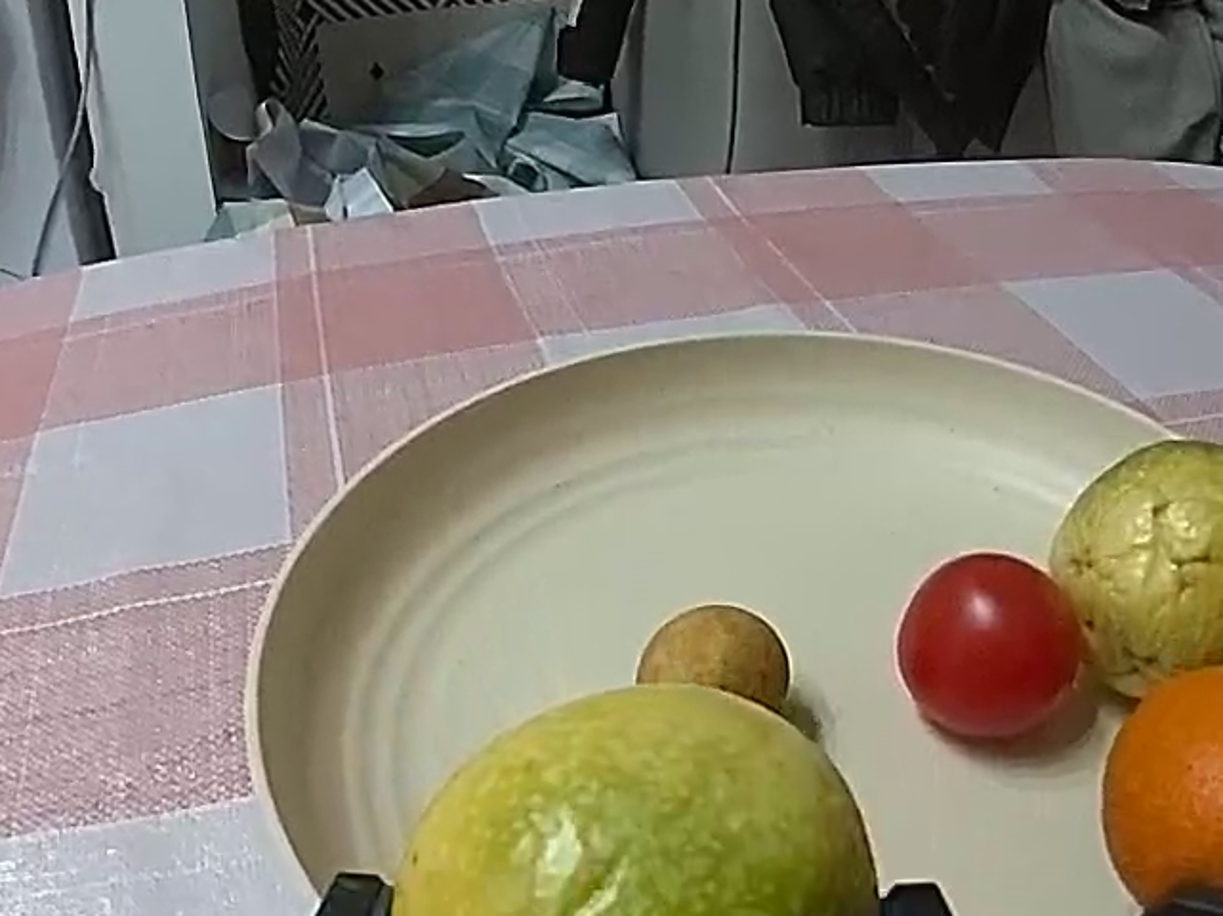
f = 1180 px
**From the camera, how far is the green fruit at (640, 899)? Use a full sentence.**
The distance from the camera to the green fruit at (640, 899) is 0.091 metres.

**Hey, how wide's the red tomato at (989, 632)? Use a full sentence.**
The width across the red tomato at (989, 632) works out to 0.030 metres.

**If I'm looking through this camera, how far away is the cream plate at (500, 571)? Use a full sentence.**
Relative to the camera, the cream plate at (500, 571) sits at a depth of 0.232 metres.

